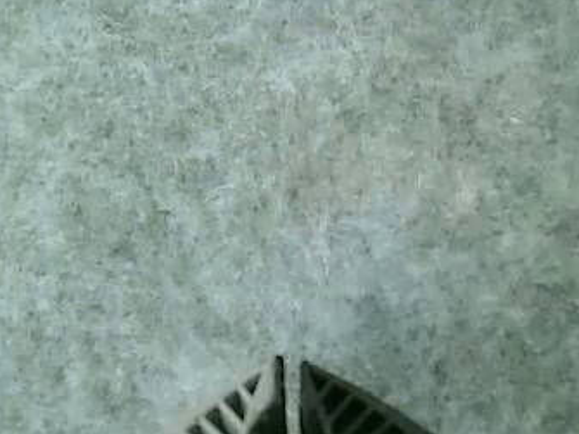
Prompt: is pixel (x=230, y=421) closer than 20 cm to the camera
Response: Yes.

Prompt: So is pixel (x=360, y=350) further from the camera than 22 cm, would you say?
Response: No.

Prompt: please estimate depth for pixel (x=83, y=220)
Measure in cm. Tell me briefly.
Response: About 16.9 cm from the camera.

